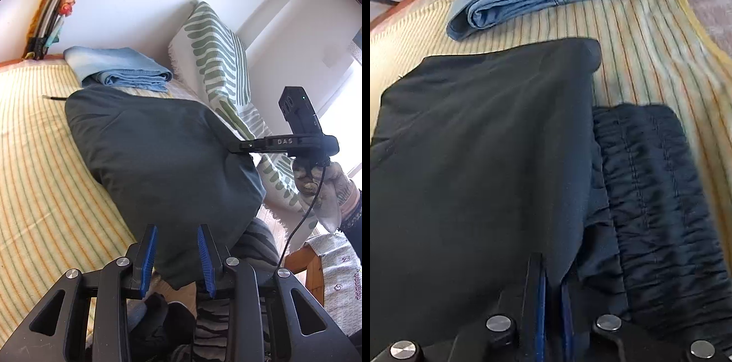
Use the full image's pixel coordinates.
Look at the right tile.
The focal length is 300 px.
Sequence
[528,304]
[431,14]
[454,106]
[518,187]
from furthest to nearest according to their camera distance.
[431,14] → [454,106] → [518,187] → [528,304]

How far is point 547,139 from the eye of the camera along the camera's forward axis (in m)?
0.155

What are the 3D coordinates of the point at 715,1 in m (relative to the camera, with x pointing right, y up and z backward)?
(0.152, 0.165, -0.214)

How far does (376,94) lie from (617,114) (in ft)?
1.101

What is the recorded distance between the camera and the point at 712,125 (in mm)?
169

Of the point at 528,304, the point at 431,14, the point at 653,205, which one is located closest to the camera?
the point at 528,304

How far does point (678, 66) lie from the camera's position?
0.640ft

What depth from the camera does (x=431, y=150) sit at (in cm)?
20.4

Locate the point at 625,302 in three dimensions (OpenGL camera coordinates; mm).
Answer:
(31, -51, -119)

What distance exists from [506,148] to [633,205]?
7.8 centimetres

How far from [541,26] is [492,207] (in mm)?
194

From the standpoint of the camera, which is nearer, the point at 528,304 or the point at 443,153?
the point at 528,304

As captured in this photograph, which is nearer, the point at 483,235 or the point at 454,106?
the point at 483,235

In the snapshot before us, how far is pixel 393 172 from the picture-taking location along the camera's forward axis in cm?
21.5

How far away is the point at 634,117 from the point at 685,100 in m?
0.056

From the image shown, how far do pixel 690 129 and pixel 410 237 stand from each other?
192 mm

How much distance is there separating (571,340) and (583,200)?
0.231 ft

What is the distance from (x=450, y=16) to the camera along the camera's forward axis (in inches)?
11.71

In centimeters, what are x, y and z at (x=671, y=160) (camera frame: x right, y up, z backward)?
(5.7, 1.0, -13.8)

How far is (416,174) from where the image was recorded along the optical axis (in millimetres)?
202

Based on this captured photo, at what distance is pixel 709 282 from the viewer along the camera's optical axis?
0.371ft

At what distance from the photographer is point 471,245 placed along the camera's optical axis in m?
0.161

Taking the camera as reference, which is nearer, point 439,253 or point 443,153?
point 439,253
